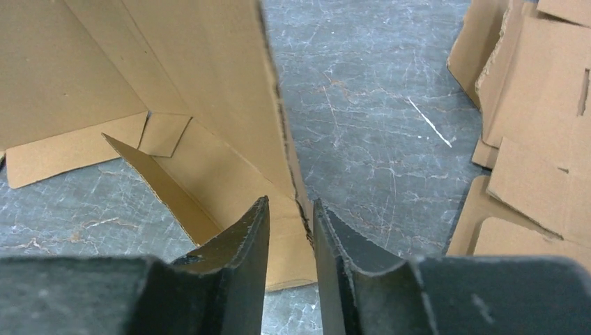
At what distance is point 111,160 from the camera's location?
332 millimetres

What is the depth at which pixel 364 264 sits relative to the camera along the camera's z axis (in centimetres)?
7.0

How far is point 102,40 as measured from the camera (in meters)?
0.267

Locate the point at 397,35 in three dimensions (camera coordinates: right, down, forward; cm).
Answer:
(12.2, -15.6, 35.3)

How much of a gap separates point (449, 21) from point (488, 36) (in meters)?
0.069

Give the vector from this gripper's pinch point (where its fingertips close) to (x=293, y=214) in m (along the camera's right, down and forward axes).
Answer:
(0.001, 0.022, 0.108)

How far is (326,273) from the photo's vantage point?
0.285 ft

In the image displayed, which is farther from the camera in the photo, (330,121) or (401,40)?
(401,40)

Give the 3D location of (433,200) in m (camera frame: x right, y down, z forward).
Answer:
(0.114, 0.026, 0.245)

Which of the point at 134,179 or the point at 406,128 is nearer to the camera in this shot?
the point at 406,128

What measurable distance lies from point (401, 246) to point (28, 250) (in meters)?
0.345

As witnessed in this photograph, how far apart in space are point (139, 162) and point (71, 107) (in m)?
0.130

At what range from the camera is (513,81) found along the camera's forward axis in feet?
0.923

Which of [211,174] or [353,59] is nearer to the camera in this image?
[211,174]

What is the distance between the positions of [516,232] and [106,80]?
38.5 cm

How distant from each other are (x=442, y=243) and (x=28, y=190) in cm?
42.1

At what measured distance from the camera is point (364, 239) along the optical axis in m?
0.091

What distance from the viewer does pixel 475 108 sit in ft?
0.930

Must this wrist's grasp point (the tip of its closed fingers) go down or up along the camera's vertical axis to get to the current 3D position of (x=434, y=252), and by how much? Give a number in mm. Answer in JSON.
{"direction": "down", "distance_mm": 46}

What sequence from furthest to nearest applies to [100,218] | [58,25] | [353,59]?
[353,59] > [100,218] > [58,25]

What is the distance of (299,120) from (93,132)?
245 mm

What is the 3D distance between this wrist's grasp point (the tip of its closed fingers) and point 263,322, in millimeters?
122

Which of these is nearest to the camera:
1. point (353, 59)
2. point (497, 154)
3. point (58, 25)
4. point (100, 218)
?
point (497, 154)

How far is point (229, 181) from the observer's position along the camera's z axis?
0.940 feet

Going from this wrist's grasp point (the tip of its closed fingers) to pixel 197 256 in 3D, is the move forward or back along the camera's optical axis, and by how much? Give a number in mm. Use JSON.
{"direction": "back", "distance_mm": 73}

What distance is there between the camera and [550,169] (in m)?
0.231

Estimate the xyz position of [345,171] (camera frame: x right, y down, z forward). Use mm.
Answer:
(46, 2, 273)
